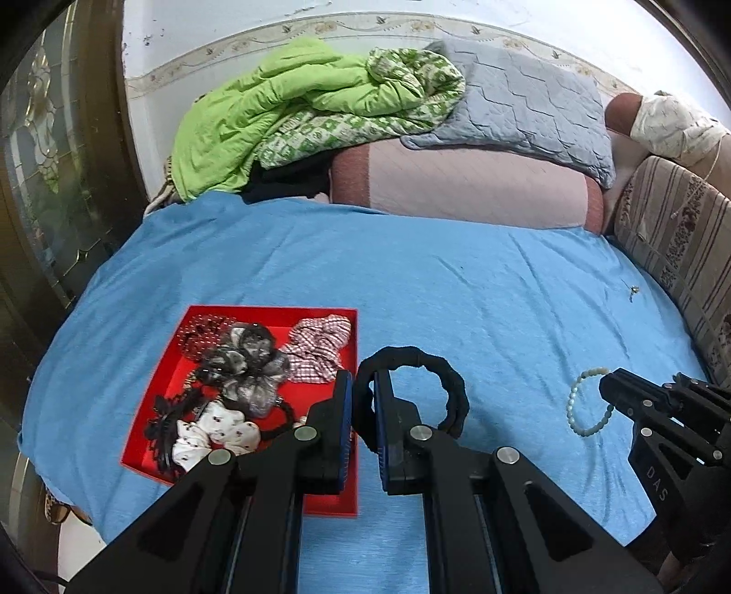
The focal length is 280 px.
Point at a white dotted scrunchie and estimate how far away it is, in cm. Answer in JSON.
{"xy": [215, 430], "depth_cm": 21.1}
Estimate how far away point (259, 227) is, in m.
0.550
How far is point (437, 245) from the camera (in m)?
0.522
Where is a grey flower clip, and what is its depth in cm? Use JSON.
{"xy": [249, 366], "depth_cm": 24.6}
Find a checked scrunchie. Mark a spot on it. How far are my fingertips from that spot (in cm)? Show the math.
Where the fingertips would meet: pixel (363, 378), depth ≈ 13.1 cm
Checked scrunchie: pixel (320, 347), depth ≈ 29.4 cm
Forward = object depth - fingertip depth = 29.4 - 13.1 = 16.3 cm
Right of the fingertips ≈ -4.6 cm
Down from the fingertips ≈ 1.1 cm
Total distance = √(forward² + right² + down²) = √(16.3² + (-4.6)² + 1.1²) = 17.0 cm
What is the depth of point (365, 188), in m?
0.628
